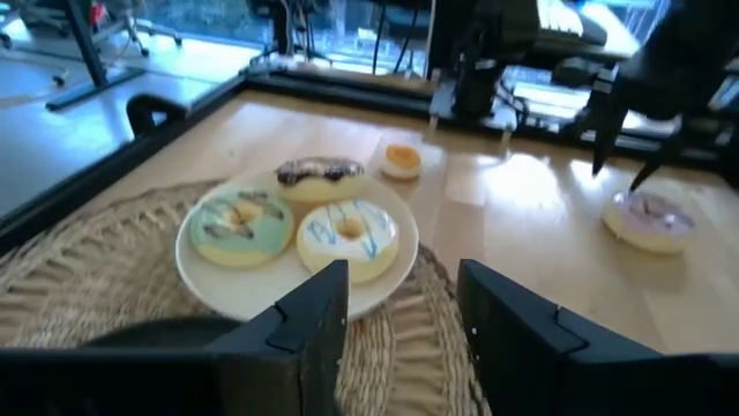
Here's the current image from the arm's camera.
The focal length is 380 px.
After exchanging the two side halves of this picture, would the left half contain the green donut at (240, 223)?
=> no
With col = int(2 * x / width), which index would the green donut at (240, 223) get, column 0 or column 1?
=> column 0
